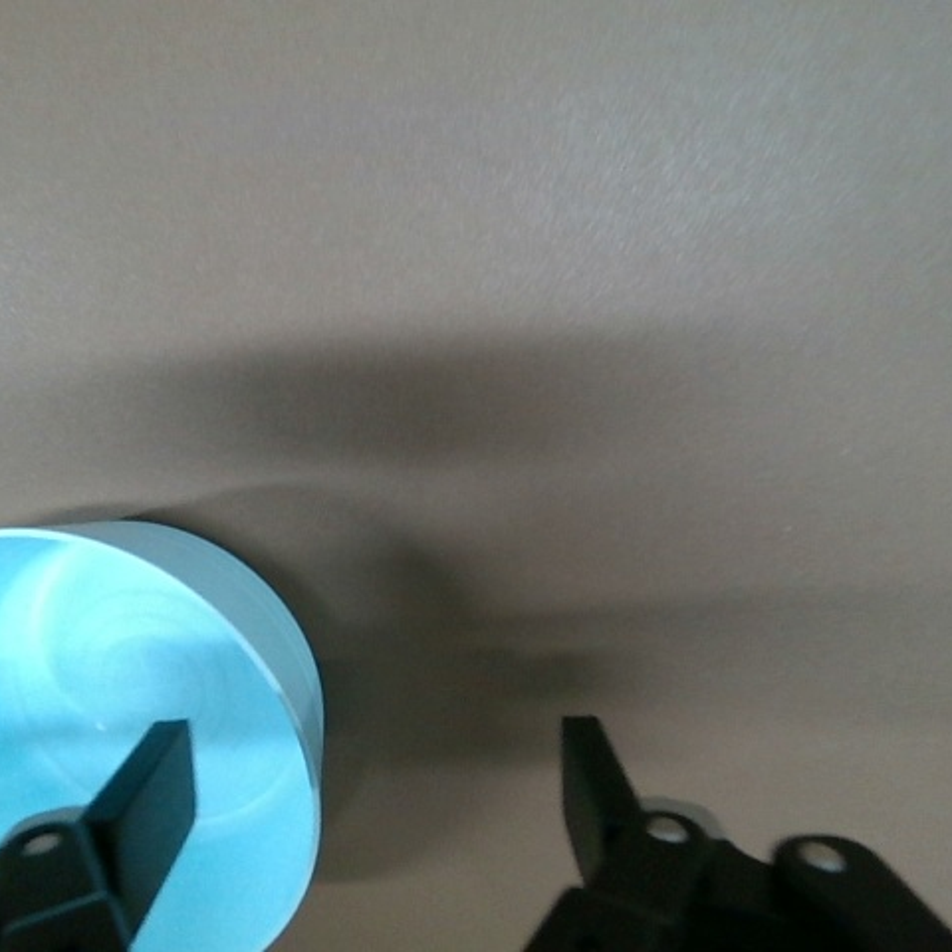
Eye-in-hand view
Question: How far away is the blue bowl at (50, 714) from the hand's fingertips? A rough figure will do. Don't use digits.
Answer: One hundred thirteen millimetres

